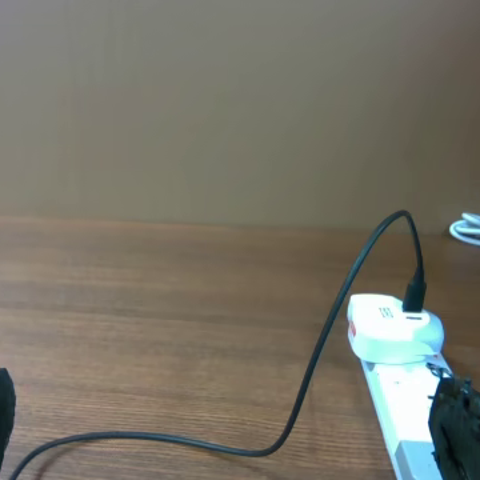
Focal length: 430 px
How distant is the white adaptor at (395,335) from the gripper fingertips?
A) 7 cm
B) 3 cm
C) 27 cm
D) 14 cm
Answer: C
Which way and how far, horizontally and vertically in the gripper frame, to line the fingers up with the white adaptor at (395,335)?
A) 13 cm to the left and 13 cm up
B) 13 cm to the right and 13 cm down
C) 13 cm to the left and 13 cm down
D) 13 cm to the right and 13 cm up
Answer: B
